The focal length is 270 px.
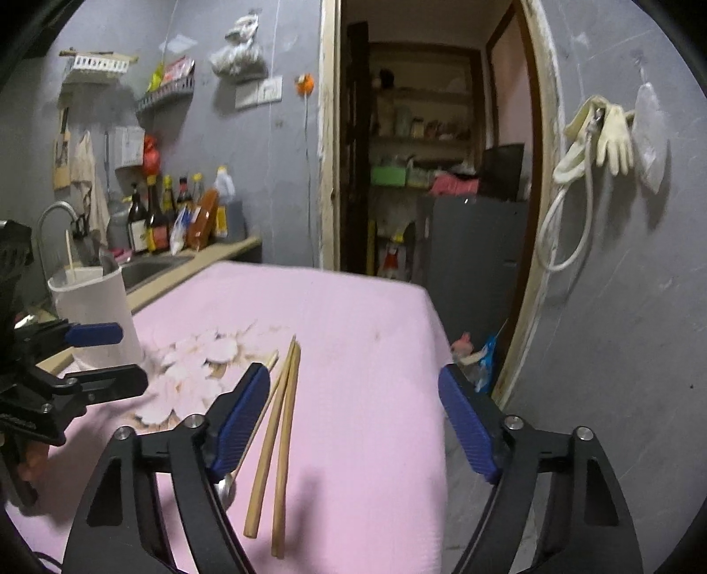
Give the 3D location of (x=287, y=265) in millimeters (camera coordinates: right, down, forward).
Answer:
(-212, -99, 892)

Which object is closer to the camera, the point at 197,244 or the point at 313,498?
the point at 313,498

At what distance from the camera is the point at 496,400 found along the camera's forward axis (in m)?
1.00

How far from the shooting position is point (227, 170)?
31.01 inches

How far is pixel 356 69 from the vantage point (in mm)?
1221

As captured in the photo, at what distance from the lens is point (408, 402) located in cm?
23.0

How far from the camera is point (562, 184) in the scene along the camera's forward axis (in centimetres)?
51.6

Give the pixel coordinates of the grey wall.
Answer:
(619, 309)

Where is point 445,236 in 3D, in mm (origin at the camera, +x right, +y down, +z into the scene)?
(402, -249, 1087)

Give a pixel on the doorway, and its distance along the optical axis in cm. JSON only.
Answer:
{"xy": [424, 155], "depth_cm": 176.5}

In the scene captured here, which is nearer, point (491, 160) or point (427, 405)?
point (427, 405)

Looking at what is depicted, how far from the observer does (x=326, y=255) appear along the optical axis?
86.4 centimetres

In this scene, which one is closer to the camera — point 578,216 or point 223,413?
point 223,413

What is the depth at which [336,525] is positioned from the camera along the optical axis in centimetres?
12.7

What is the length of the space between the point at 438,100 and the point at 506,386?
1.95 metres

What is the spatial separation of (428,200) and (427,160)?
84.3 centimetres

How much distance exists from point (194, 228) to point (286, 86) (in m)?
0.53

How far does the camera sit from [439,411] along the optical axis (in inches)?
8.70

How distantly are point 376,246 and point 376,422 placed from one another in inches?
70.51
